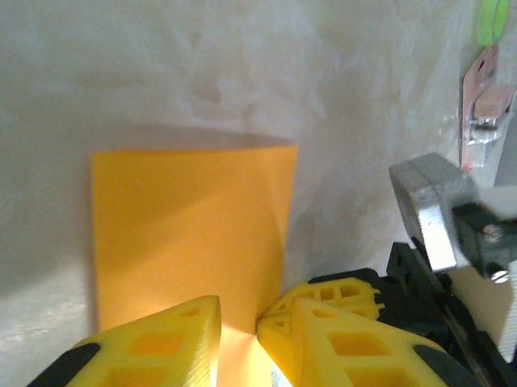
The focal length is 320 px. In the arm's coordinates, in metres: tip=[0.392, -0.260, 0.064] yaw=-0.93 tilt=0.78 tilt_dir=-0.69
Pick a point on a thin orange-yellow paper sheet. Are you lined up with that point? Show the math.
Thin orange-yellow paper sheet: at (191, 223)
Where the gripper would land if lowered straight down: (174, 258)
Offset right in the image ≈ 0.008 m
Offset up in the image ≈ 0.013 m
Image right, in the arm's axes = (cos(yaw), sin(yaw)) = (cos(-0.93), sin(-0.93)) = (0.598, -0.802)
Image up, in the arm's axes = (-sin(yaw), cos(yaw)) = (0.802, 0.598)
Move = offset right * image right + offset up * image up = 0.008 * (0.598, -0.802) + 0.013 * (0.802, 0.598) = (0.015, 0.001) m
New position = tip + move = (0.392, -0.260) + (0.015, 0.001) = (0.407, -0.259) m
Distance to move = sqrt(0.015^2 + 0.001^2) = 0.015 m
Lined up (within 0.02 m)? 0.015 < 0.02, so yes
